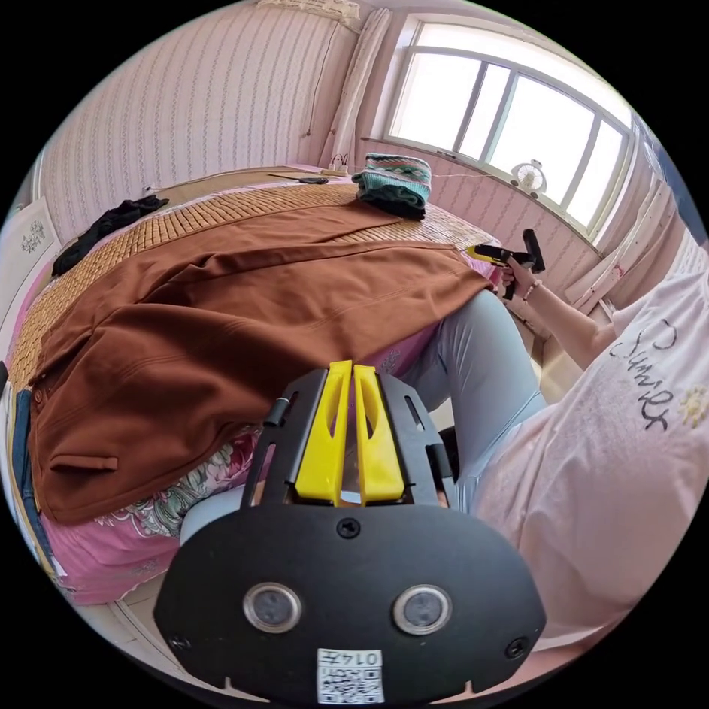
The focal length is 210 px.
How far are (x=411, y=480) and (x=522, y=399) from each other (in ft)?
1.416

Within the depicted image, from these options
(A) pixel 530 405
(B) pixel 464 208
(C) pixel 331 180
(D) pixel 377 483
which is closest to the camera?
(D) pixel 377 483

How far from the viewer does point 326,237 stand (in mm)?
493

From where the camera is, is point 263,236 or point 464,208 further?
point 464,208

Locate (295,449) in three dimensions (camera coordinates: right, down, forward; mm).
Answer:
(-22, 34, 71)

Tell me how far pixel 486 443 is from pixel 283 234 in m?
0.664

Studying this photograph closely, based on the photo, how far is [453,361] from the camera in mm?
487

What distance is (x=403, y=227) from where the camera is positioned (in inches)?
26.84

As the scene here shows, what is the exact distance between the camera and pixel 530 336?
161.4 cm

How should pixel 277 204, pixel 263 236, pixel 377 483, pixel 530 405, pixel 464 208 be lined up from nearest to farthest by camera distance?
pixel 377 483, pixel 530 405, pixel 263 236, pixel 277 204, pixel 464 208

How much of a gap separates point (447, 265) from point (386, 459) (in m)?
0.547

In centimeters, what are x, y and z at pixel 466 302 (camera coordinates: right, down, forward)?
(28.2, -13.3, 48.3)

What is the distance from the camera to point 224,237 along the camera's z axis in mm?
442

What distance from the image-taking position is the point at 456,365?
47.7 cm

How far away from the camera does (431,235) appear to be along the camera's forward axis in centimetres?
69.6

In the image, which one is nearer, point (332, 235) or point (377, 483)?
point (377, 483)

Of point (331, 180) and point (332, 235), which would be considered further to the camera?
point (331, 180)

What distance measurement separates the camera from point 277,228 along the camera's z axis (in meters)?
0.507

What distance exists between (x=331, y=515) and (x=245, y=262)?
37.8 centimetres

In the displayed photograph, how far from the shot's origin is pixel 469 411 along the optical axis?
0.418 metres

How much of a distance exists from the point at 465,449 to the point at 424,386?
0.256 m

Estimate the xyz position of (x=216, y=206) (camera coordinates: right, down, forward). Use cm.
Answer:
(-56.2, -60.8, 63.0)

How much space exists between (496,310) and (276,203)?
0.850 metres
